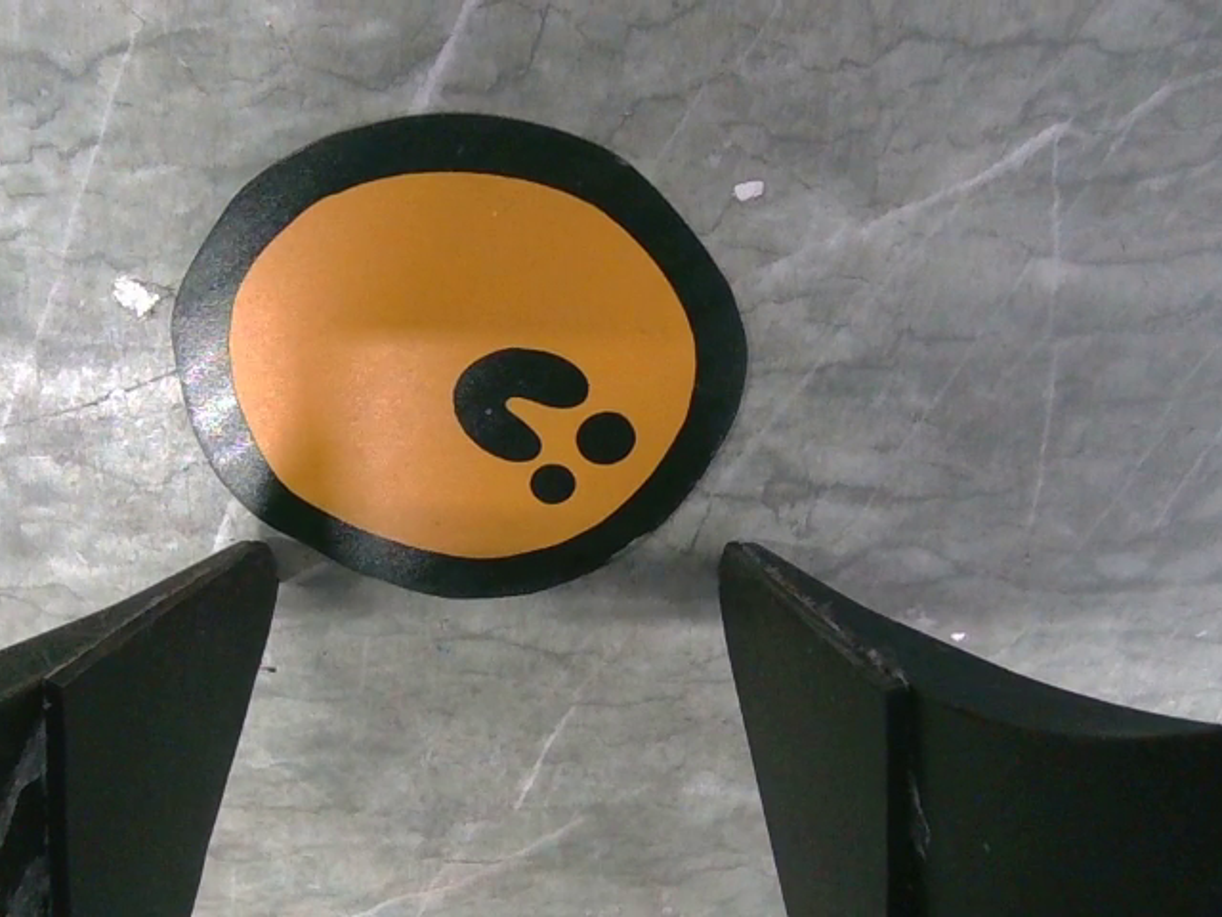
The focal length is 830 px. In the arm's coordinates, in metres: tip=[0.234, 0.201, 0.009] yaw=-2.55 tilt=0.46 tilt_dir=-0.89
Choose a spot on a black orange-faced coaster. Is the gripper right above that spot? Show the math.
Black orange-faced coaster: pixel (463, 348)
Spot straight below the gripper: (495, 553)
Gap right in the image ~ -0.005 m
Gap up in the image ~ 0.039 m
Image right, in the arm's axes = (cos(yaw), sin(yaw)) = (cos(-2.55), sin(-2.55)) = (-0.830, -0.558)
Image up, in the arm's axes = (-sin(yaw), cos(yaw)) = (0.558, -0.830)
Move = gap right * image right + gap up * image up = -0.005 * (-0.830, -0.558) + 0.039 * (0.558, -0.830) = (0.026, -0.030) m
Target = tip + move = (0.234, 0.201) + (0.026, -0.030) = (0.260, 0.171) m
Distance to move = sqrt(0.026**2 + (-0.030)**2) = 0.040 m
Lined up (within 0.02 m)? 0.040 >= 0.02, so no
